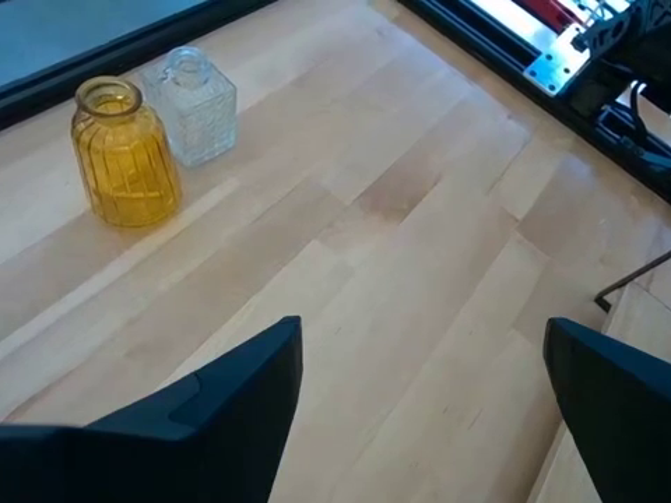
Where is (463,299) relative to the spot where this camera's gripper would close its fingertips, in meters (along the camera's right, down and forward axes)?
(0.097, 0.024, 0.299)

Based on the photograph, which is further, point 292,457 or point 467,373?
point 467,373

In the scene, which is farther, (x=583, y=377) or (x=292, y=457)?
(x=292, y=457)

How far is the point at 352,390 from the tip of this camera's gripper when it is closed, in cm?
25.5

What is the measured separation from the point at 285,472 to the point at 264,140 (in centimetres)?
29.4

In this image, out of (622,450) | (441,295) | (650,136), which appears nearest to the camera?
(622,450)

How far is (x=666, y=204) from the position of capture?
0.535 metres

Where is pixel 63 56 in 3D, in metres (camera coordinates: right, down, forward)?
(-0.239, -0.173, 0.426)

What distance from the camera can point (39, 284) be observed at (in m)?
0.341

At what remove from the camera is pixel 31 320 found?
0.328 meters

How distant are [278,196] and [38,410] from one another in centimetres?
23.4

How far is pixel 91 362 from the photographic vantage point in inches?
12.70

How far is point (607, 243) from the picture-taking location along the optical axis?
0.480m

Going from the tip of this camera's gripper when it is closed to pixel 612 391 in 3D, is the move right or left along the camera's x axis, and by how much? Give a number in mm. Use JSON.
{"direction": "right", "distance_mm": 28}

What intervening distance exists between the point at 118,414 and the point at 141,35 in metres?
0.481

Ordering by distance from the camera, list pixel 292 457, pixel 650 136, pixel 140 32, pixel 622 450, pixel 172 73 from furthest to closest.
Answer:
pixel 650 136, pixel 140 32, pixel 172 73, pixel 292 457, pixel 622 450

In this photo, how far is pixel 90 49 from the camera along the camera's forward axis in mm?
433

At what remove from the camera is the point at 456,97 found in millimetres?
542

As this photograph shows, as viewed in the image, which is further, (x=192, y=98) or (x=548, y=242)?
(x=548, y=242)

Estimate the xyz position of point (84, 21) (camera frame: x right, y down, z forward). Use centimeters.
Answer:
(-23.6, -21.8, 45.3)

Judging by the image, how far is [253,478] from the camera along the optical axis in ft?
0.256

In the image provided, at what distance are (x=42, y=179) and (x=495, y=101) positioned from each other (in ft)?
1.589

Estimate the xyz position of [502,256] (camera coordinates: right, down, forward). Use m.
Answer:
(0.168, 0.005, 0.439)

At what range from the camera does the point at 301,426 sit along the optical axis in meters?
0.328

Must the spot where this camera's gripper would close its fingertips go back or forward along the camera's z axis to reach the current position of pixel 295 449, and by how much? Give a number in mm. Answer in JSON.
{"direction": "forward", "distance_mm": 212}

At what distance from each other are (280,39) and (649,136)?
0.486m

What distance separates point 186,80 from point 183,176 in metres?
0.084
